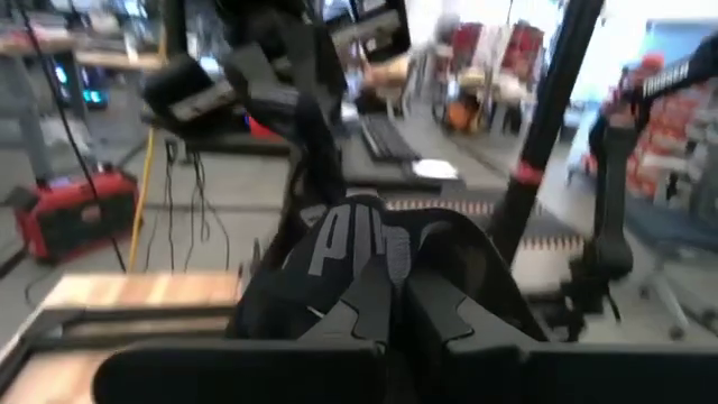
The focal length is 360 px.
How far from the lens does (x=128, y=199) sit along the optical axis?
2004 millimetres

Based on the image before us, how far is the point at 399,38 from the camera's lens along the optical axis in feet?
0.860

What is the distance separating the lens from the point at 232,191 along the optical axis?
9.564 ft

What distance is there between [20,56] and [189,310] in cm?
217.2

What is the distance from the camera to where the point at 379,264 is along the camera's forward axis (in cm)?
9.3

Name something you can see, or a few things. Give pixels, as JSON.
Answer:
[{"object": "fabric", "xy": [297, 281]}]

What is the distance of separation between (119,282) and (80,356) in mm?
167

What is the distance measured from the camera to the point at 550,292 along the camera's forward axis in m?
0.739

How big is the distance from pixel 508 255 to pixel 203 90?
21.78 inches

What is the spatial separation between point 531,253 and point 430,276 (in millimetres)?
2441

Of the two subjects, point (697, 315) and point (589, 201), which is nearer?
point (697, 315)

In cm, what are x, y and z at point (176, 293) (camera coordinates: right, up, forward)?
(-33.9, -16.0, 66.2)

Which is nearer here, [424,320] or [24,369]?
[424,320]

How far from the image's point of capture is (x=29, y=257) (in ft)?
6.139

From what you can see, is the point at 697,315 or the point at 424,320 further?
the point at 697,315

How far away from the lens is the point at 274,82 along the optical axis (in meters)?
0.244

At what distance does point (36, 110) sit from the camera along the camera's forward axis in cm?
197.8

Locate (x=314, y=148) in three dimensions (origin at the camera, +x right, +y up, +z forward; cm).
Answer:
(-3.0, 3.6, 23.3)
